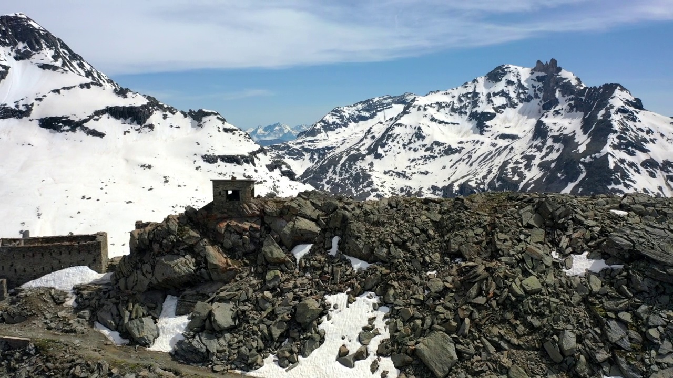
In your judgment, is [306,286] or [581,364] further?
[306,286]

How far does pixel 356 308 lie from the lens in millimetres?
37938

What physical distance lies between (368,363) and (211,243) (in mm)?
20120

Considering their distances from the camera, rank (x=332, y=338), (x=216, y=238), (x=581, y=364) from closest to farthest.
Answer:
(x=581, y=364) → (x=332, y=338) → (x=216, y=238)

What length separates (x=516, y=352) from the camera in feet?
105

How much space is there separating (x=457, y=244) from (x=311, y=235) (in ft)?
47.9

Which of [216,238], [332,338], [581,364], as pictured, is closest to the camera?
[581,364]

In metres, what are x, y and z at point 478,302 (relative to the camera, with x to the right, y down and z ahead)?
(11.67, 9.33, 34.75)

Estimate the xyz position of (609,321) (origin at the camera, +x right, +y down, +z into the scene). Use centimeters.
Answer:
(2074, 1004, 3203)

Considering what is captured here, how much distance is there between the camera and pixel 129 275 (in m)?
44.1

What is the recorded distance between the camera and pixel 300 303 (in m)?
38.0

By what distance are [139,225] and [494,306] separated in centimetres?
3964

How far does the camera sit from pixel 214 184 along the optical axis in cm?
4441

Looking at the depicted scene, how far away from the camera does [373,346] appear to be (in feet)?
114

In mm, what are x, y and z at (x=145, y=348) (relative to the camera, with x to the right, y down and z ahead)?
(-17327, 14467, 38250)

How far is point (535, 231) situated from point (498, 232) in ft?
10.9

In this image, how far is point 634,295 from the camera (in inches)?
1313

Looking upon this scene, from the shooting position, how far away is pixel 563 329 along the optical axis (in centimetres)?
3191

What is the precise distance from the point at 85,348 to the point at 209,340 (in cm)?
1156

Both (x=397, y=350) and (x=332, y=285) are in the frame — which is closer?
(x=397, y=350)

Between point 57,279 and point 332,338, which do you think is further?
point 57,279

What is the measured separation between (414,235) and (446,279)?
5.90 metres

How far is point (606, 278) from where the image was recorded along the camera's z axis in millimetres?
34906
